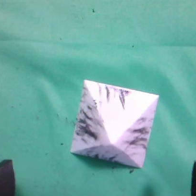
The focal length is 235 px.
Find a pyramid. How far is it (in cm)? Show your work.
Location: (114, 126)
Edges: (106, 161), (122, 87)
Span in pixels = sqrt((122 - 106)**2 + (161 - 87)**2) = 76 px
True span ~ 6.1 cm
Distance = focal length * true span / span in pixels = 235 * 6.1 / 76 = 18.9 cm
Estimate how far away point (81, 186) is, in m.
0.197
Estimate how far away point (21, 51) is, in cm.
18.9
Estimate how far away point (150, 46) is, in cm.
18.3
